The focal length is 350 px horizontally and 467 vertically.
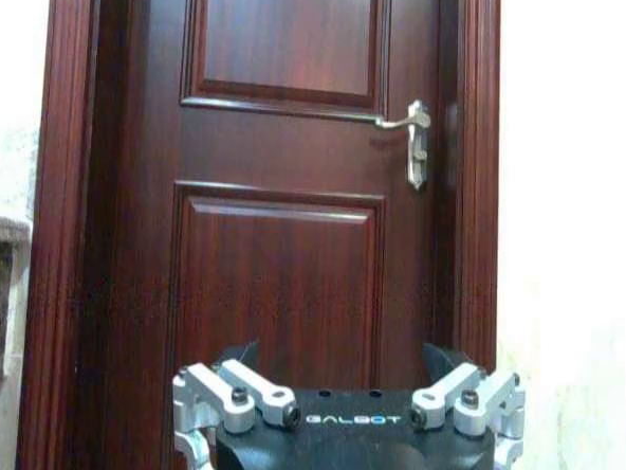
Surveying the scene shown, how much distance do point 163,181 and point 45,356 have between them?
11.54 inches

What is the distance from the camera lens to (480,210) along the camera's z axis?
621mm

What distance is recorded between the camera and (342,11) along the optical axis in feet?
2.439

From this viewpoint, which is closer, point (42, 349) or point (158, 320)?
point (42, 349)

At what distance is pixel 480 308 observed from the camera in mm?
611

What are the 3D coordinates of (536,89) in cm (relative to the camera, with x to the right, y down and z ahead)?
(43.5, -21.2, 65.2)

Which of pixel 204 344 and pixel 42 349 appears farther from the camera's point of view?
pixel 204 344

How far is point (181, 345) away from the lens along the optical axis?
68.9cm

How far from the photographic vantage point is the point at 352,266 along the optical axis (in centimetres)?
71.6

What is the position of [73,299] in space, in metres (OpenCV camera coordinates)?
(-0.396, 0.079, 0.580)

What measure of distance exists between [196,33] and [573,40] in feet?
2.490

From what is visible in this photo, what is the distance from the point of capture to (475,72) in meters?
0.638

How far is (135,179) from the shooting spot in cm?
69.5

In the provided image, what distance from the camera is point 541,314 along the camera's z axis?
63.0 centimetres

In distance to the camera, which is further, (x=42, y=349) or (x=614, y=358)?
(x=614, y=358)

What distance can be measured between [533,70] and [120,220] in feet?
2.754

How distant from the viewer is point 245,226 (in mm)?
705

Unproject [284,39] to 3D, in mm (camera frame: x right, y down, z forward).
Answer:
(-59, -310, 731)

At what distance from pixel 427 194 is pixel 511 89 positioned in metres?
0.215

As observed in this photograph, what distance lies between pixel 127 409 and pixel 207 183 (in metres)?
0.364

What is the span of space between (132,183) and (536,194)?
788mm
